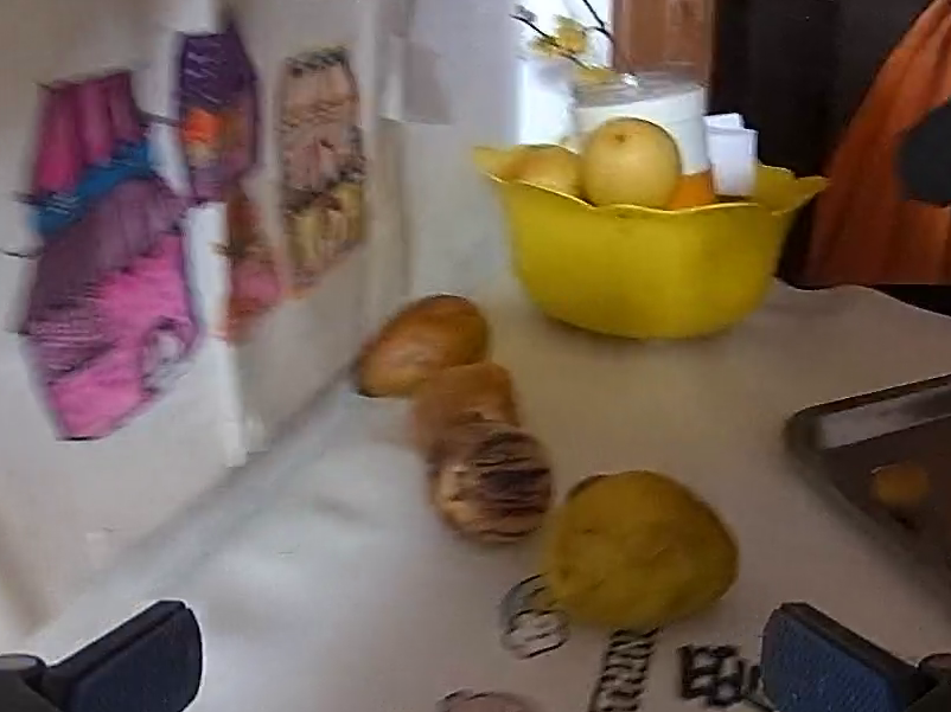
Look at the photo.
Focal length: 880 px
the big yellow fruit at (627, 166) broader than 39 mm -> yes
please estimate depth for the big yellow fruit at (627, 166)
(Unit: millimeters) -> 435
I want to know how far the yellow bowl is from the camera. (Unit: millimeters) -> 478
